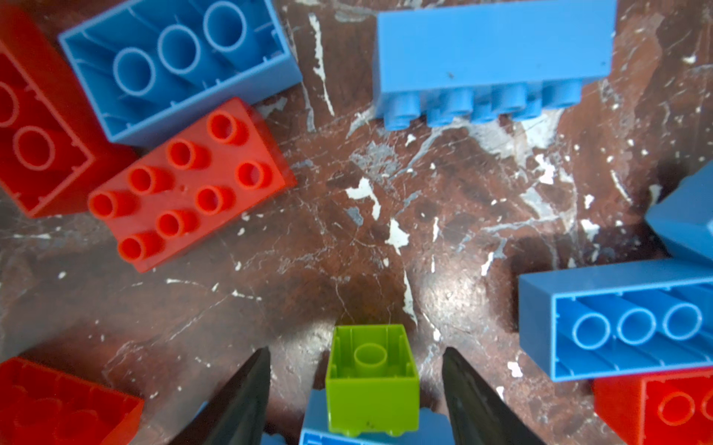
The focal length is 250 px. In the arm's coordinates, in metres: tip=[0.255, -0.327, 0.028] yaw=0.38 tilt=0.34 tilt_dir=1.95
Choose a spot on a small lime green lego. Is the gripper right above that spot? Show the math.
Small lime green lego: at (372, 385)
Where the gripper would land: (352, 366)
Error right in the picture ~ 0.006 m
Error up in the picture ~ 0.000 m
Picture right, in the arm's axes = (cos(yaw), sin(yaw)) = (cos(0.38), sin(0.38)) = (0.929, 0.371)
Picture up, in the arm's axes = (-sin(yaw), cos(yaw)) = (-0.371, 0.929)
Move = error right * picture right + error up * picture up = 0.006 * (0.929, 0.371) + 0.000 * (-0.371, 0.929) = (0.006, 0.002) m
Goal = tip + move = (0.255, -0.327) + (0.006, 0.002) = (0.261, -0.325) m
Distance to move = sqrt(0.006**2 + 0.002**2) = 0.006 m
Lined up (within 0.02 m)? 0.006 < 0.02, so yes
